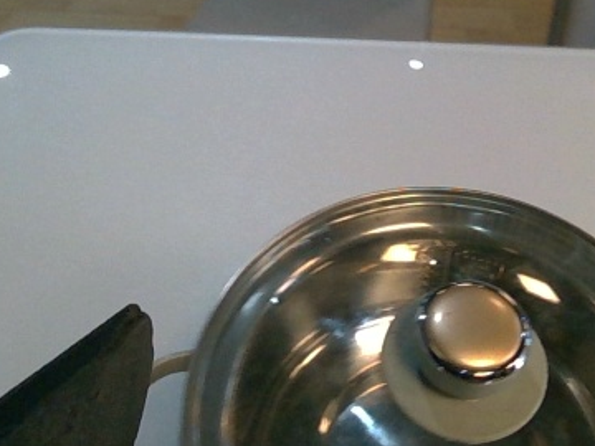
[request] The spot at pixel column 513, row 407 — depth, in cm?
[reply] 25.8 cm
[request] Report the point-to-point distance between the spot at pixel column 331, row 238 and the spot at pixel column 544, row 250. Use cm.
[reply] 11.9 cm
[request] Is the spot at pixel column 52, row 270 in excess of 20 cm from the lens?
[reply] yes
[request] From the camera, how far is the spot at pixel column 85, row 278, in cm?
[reply] 53.6 cm
[request] Guess how far the spot at pixel column 50, row 207 is from the lens. Use cm.
[reply] 59.1 cm
[request] If I drew a straight line from the spot at pixel column 50, row 207 to the spot at pixel column 384, row 223, how long would it be, in cm?
[reply] 34.4 cm
[request] Compute the depth of the spot at pixel column 544, row 250 in camera coordinates. Use cm.
[reply] 35.7 cm
[request] Tell me the distance from the viewpoint to the spot at pixel column 384, row 223. Use cm.
[reply] 36.6 cm
